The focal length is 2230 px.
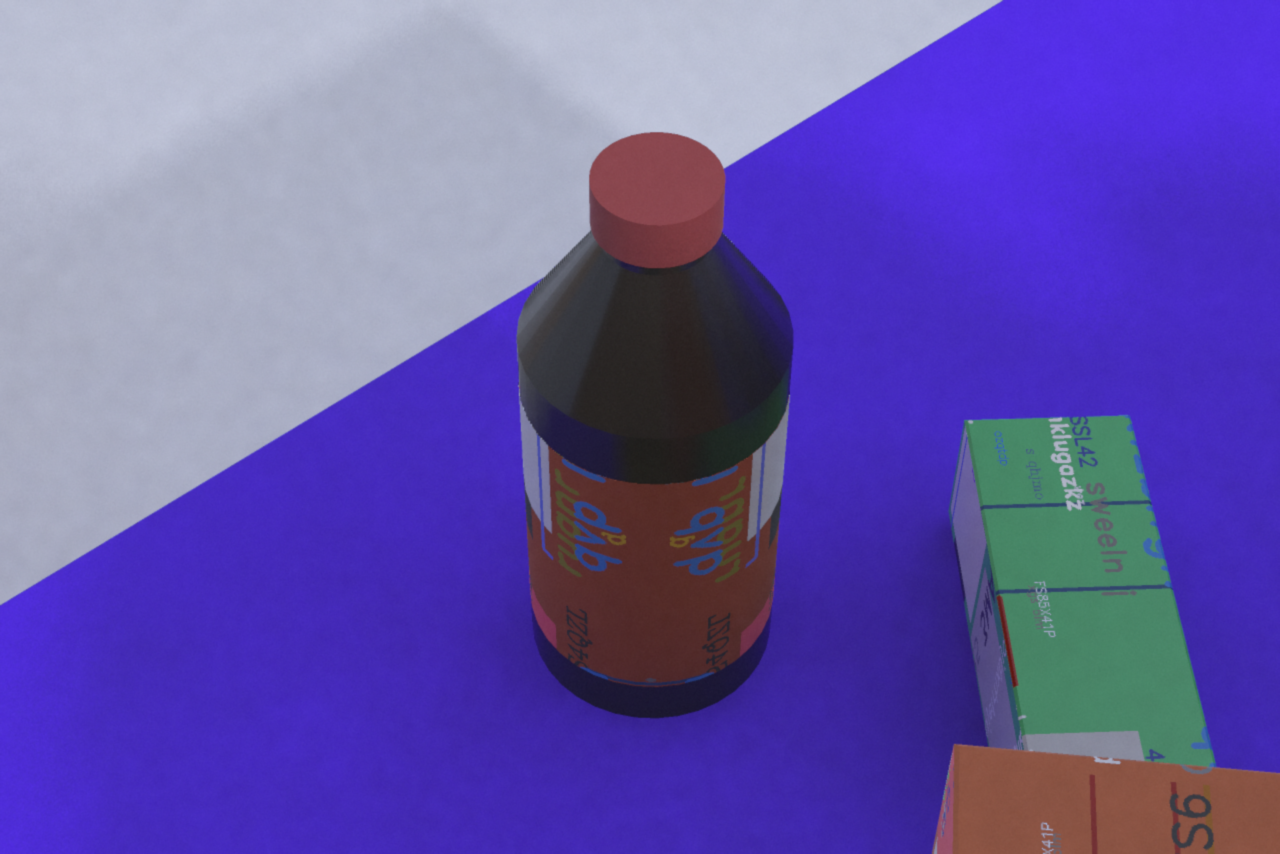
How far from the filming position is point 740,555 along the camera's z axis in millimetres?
551

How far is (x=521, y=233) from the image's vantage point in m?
1.73

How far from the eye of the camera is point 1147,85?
76.0cm

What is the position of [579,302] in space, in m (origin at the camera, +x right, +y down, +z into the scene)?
(-0.014, -0.028, 0.504)

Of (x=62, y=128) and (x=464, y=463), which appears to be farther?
(x=62, y=128)

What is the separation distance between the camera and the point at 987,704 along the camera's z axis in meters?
0.58

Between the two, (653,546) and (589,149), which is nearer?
(653,546)

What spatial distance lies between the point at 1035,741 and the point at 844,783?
0.203 ft

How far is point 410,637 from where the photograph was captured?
0.61 m

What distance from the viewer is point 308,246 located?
1719mm

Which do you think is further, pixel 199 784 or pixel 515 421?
pixel 515 421

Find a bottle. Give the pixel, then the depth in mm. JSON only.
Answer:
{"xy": [653, 440], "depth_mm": 505}

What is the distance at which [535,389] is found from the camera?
0.52m

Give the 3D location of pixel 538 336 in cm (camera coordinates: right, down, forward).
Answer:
(-2.3, -2.1, 51.6)

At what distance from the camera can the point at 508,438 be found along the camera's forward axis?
0.66m

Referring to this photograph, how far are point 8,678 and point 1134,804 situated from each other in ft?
1.15

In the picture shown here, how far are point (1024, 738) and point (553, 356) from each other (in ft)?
0.48

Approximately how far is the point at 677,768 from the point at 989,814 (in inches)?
9.26
